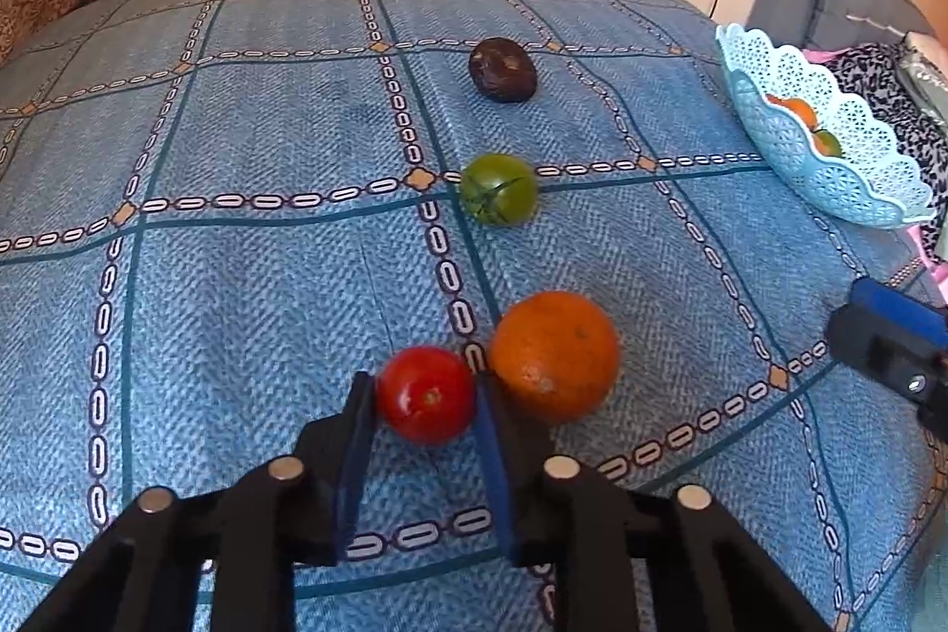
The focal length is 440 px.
If the items were listed from top to bottom as they appear in the image, would the dark purple fruit at (501, 67) come before the small glossy red tomato at (426, 388)?
Answer:
yes
If the gripper always grabs whichever remaining object is closest to the camera, would it grab the round orange fruit at (557, 353) earlier than the dark purple fruit at (501, 67)?
Answer:
yes
